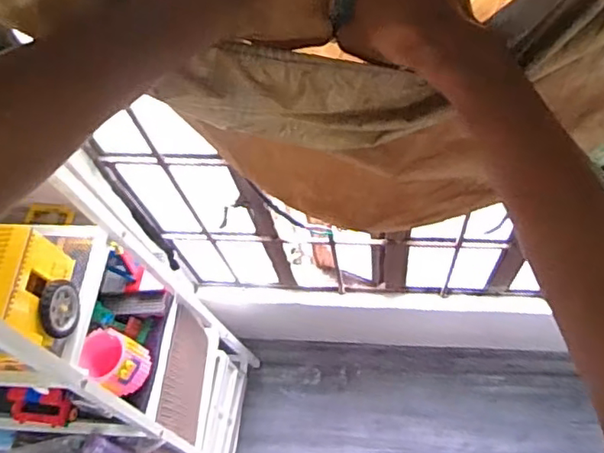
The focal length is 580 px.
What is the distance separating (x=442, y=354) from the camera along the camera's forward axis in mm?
1793

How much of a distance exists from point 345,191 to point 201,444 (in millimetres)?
1061

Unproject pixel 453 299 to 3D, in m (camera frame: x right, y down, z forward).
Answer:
(0.398, 0.192, 1.486)

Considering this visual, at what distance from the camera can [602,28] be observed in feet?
1.04

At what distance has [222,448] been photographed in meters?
1.61

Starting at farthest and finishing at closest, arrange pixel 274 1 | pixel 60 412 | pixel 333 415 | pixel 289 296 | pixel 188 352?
pixel 333 415 → pixel 289 296 → pixel 188 352 → pixel 60 412 → pixel 274 1

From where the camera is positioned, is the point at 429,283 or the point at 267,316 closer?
the point at 429,283

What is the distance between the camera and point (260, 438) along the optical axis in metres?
1.83

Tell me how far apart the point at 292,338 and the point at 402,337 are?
365 mm

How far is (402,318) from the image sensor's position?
1.83m

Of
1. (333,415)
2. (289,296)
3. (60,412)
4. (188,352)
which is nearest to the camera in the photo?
(60,412)

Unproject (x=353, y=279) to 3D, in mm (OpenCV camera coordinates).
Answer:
(139, 141, 1534)

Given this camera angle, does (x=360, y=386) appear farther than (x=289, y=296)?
Yes

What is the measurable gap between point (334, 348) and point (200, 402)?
1.871ft

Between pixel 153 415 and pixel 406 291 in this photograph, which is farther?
pixel 406 291

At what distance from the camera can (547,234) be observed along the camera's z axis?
0.945ft

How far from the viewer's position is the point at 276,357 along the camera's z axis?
6.277 feet

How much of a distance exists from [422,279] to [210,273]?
57.1cm

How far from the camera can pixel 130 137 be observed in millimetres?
1033

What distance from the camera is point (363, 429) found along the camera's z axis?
1.78m

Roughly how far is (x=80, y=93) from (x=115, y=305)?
0.98 meters

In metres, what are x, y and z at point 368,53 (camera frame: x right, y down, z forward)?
(0.045, -0.115, 0.384)

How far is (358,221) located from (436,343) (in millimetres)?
1298
